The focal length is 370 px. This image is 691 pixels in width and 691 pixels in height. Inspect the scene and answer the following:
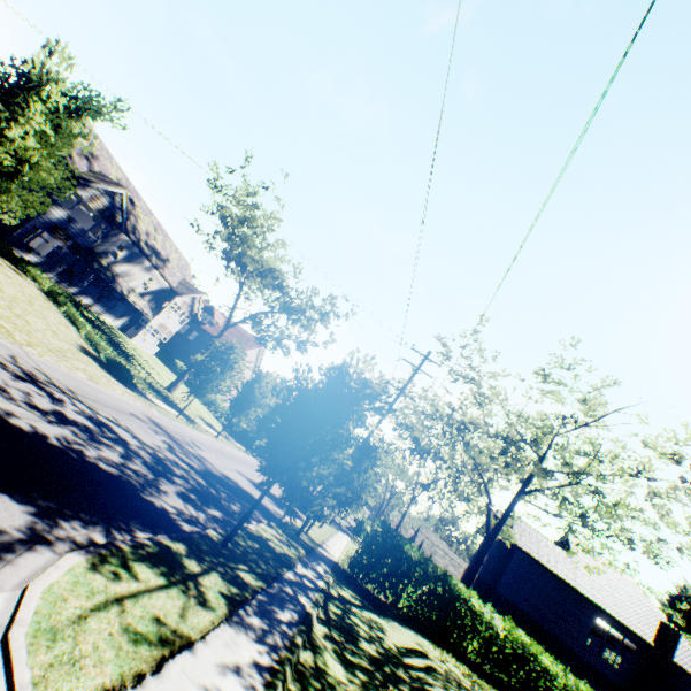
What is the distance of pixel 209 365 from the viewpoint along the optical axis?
83.0 feet

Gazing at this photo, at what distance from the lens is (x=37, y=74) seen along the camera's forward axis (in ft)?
30.1

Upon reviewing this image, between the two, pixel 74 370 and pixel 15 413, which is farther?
pixel 74 370

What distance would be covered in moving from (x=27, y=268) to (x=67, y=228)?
16.5 ft

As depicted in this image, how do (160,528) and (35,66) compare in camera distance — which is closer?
(160,528)

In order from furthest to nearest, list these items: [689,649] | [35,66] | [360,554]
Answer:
1. [689,649]
2. [360,554]
3. [35,66]

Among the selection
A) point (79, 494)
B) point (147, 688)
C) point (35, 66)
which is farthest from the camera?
point (35, 66)

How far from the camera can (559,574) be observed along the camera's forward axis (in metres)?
26.2

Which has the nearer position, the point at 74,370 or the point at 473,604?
the point at 74,370

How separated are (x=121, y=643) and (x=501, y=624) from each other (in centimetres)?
1995

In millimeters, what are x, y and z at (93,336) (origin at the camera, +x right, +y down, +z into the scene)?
(-15566, -525, 22763)

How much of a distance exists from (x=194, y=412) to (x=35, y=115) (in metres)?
28.3

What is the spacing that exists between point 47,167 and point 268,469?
34.2ft

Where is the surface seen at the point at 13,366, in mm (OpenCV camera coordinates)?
(-9324, 600, 10325)

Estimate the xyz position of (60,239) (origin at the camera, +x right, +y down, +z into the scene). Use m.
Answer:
(-21.10, -7.77, 27.35)

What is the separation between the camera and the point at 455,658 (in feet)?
50.9

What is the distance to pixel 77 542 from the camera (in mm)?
5534

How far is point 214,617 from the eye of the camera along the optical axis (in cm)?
616

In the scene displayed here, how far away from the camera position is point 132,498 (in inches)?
329

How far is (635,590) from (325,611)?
3140cm

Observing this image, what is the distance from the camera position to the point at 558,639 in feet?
81.2

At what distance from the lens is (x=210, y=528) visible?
10.3 m

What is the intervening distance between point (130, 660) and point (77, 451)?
5786mm
